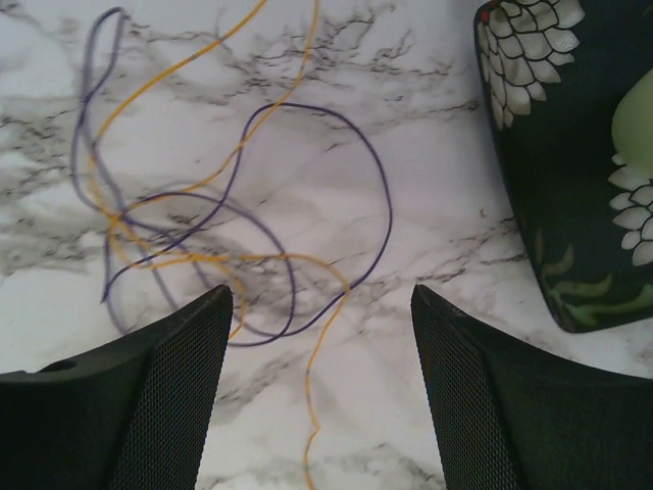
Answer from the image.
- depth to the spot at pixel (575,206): 237 millimeters
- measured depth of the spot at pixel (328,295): 237 millimeters
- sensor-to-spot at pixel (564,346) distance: 245 millimeters
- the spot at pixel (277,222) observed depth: 236 millimeters
